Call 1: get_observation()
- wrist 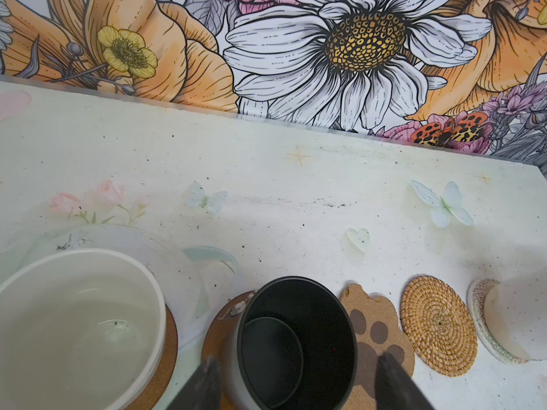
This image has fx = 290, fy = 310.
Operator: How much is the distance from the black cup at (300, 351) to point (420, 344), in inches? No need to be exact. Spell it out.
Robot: Six inches
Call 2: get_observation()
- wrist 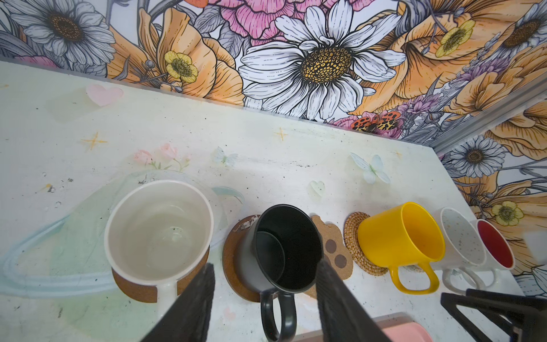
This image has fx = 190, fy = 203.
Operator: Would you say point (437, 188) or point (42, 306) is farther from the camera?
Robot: Point (437, 188)
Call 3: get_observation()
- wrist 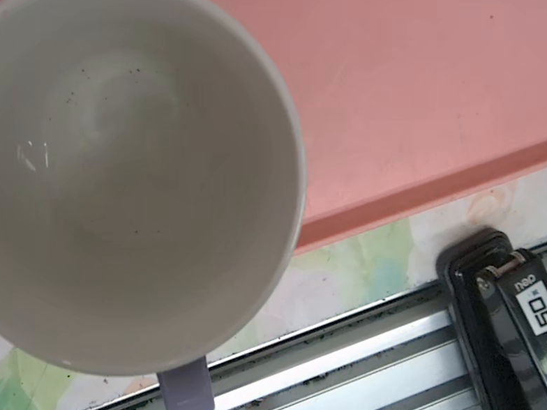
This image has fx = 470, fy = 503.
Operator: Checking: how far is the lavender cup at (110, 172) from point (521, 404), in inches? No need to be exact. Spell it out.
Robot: Nine inches
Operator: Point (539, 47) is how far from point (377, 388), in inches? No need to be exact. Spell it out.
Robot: Seven inches
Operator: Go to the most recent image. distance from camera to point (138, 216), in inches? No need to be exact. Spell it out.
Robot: Seven inches
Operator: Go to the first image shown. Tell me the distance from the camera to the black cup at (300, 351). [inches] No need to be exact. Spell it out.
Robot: Eleven inches
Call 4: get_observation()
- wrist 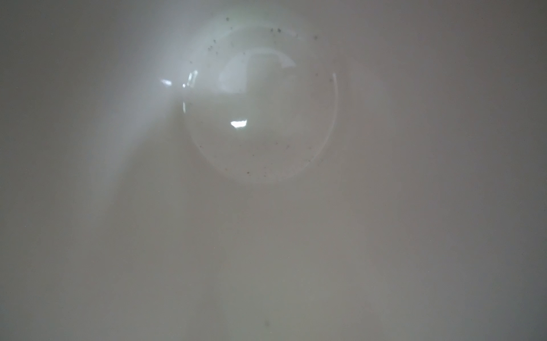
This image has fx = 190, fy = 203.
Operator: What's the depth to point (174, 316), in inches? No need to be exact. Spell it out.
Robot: Three inches
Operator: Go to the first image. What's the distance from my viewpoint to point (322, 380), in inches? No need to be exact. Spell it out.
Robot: Nine inches
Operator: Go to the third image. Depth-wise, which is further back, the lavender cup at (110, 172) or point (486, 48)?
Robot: Point (486, 48)
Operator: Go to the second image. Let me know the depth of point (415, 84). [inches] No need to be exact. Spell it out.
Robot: Eighteen inches
